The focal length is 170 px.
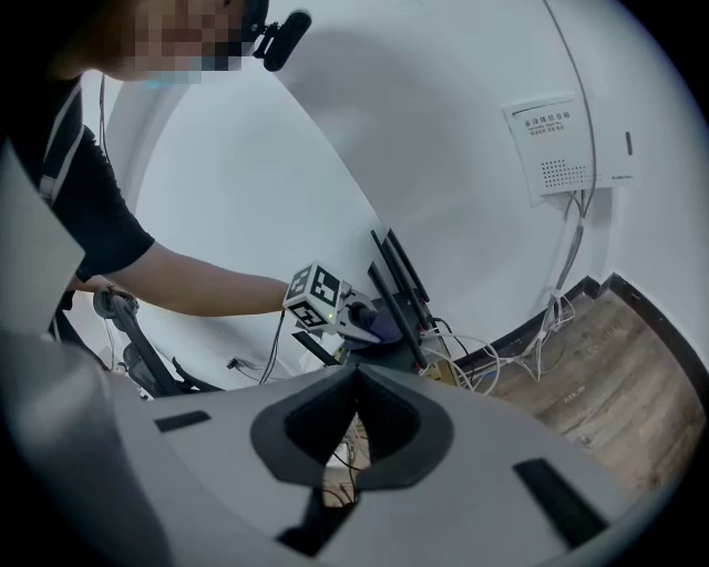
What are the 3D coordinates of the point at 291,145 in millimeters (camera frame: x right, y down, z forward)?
(-161, -332, 327)

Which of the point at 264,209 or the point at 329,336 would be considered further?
the point at 329,336

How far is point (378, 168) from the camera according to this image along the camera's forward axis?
26.5 centimetres

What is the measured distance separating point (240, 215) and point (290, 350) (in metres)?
0.547

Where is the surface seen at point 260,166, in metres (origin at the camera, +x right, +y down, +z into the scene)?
(-0.252, -0.299, 0.350)

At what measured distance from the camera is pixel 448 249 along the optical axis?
0.335 meters

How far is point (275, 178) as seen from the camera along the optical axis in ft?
1.208

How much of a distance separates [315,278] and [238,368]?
1.007 meters

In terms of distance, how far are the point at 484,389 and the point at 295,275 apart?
634mm

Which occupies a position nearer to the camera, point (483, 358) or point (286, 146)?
point (286, 146)

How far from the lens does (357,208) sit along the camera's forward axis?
398 mm

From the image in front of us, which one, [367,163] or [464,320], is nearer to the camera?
[367,163]

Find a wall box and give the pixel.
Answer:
[548,143]

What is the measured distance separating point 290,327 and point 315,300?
430 mm

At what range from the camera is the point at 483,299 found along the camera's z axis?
1.301 ft

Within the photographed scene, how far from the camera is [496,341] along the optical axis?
475mm

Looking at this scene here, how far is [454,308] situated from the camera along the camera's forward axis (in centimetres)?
40.7

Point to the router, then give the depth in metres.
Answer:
(401,323), 0.220 metres

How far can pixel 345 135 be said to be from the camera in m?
0.237
